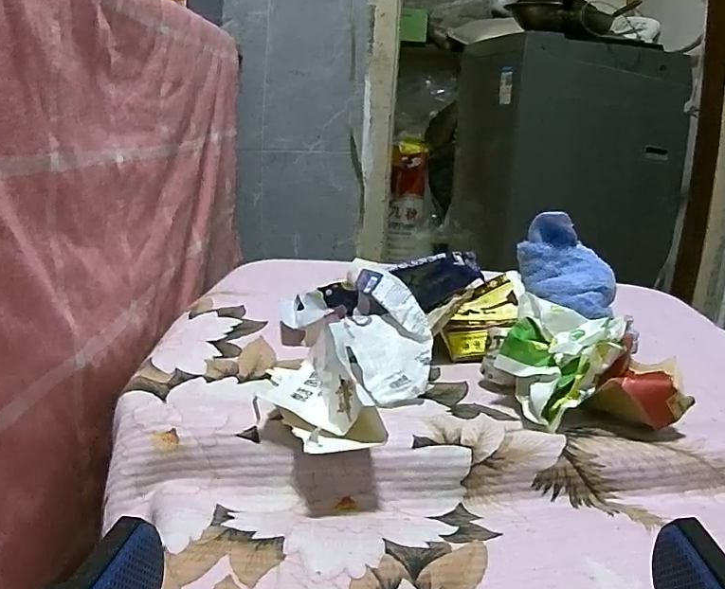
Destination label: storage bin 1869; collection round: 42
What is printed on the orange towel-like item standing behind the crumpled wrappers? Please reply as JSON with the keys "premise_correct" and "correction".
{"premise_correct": false, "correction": "The towel-like item behind the crumpled wrappers is blue, not orange, and no print is visible on it."}
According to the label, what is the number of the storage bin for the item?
1869
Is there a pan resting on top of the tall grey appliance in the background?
Yes, there is.
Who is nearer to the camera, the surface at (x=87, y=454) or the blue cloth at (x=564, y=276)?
the surface at (x=87, y=454)
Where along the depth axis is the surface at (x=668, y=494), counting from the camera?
24.9 centimetres
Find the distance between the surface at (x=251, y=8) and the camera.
83.8 centimetres
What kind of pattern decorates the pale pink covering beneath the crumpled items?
A floral pattern with leaves
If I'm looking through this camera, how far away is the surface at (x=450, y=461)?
25.6 centimetres
